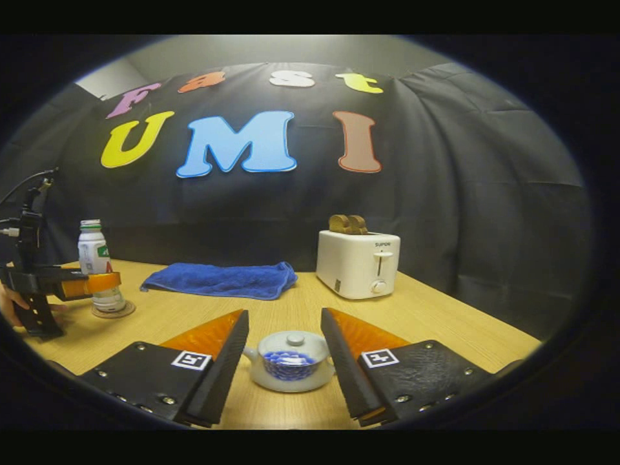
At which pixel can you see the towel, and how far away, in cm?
(221, 280), 42.3 cm

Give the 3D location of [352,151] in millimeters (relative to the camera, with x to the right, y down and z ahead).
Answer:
(154, -305, 638)

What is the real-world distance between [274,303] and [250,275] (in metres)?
0.105

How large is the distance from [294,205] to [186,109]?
2.021 feet

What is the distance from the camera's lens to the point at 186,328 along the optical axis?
240mm

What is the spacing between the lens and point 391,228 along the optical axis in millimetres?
689

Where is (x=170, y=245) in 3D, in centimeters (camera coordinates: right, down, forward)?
(-44.7, 4.5, 55.5)

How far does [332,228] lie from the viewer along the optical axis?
558 mm

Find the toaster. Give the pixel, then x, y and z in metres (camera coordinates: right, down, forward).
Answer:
(358, 263), at (0.095, 0.068, 0.392)

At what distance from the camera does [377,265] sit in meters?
0.391

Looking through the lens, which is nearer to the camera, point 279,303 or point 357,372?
point 357,372

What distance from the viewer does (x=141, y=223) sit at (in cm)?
52.2

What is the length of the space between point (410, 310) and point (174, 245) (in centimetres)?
67.9

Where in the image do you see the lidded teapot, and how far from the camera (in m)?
(290, 369), 0.125 m

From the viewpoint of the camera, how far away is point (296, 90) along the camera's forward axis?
2.132 feet

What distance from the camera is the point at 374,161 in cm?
65.7

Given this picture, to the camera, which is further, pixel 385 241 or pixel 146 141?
pixel 146 141

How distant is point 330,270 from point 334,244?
0.240ft

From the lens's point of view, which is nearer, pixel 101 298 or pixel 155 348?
pixel 155 348

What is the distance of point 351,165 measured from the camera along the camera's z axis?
0.638m
